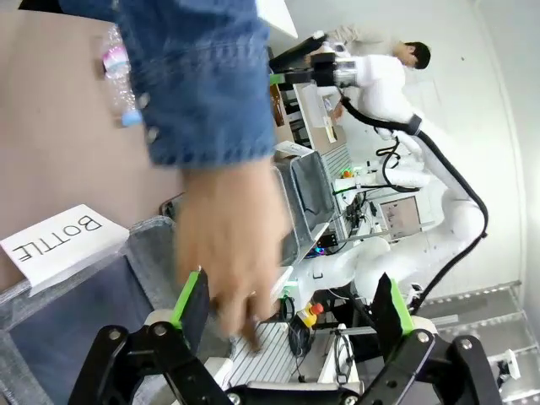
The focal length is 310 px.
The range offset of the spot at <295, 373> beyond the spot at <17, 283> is 811 mm.
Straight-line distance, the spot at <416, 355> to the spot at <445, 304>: 4125 mm.
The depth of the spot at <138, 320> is 395 mm.
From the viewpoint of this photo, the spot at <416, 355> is 80 mm away.
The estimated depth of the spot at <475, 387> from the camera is 64 mm.
